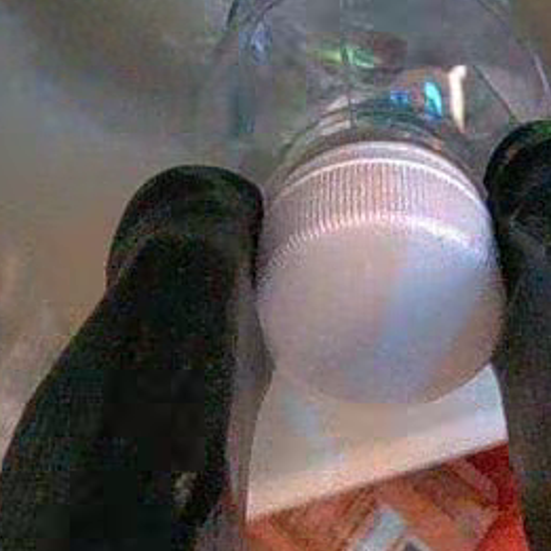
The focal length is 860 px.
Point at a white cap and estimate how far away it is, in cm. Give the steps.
Location: (378, 260)
Opposite edges: (380, 142), (380, 402)
Span in pixels = 402 - 142 = 260 px
Real span ≈ 2.8 cm
Depth = focal length × real span / span in pixels = 860 × 2.8 / 260 = 9.3 cm
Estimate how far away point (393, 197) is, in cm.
8.8
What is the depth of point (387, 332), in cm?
8.9
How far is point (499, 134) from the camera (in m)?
0.115
